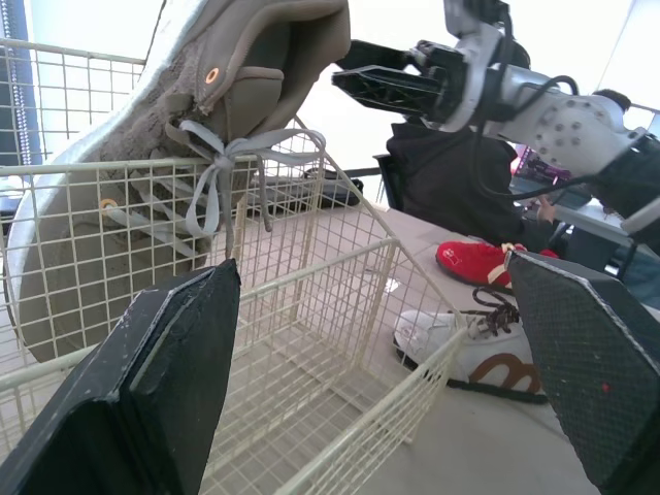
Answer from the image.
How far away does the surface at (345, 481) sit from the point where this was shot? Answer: ~25.2 cm
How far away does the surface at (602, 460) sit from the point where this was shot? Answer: ~6.7 cm
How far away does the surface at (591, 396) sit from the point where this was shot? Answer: ~7.0 cm
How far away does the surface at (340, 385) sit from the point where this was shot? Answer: ~35.5 cm
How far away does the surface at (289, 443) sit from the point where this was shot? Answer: ~29.0 cm
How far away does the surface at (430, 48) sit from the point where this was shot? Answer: ~28.9 cm
